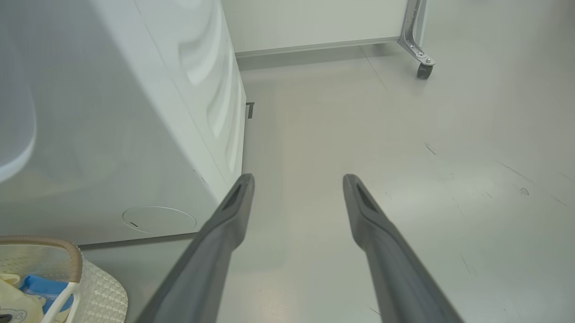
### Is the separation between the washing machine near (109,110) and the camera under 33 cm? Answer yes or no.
yes

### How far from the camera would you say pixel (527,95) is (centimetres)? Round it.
69 cm

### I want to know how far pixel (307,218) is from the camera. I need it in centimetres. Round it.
47 cm

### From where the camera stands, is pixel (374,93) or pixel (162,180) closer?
pixel (162,180)

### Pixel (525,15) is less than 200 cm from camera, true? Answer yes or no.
yes

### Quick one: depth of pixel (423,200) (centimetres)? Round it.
47 cm

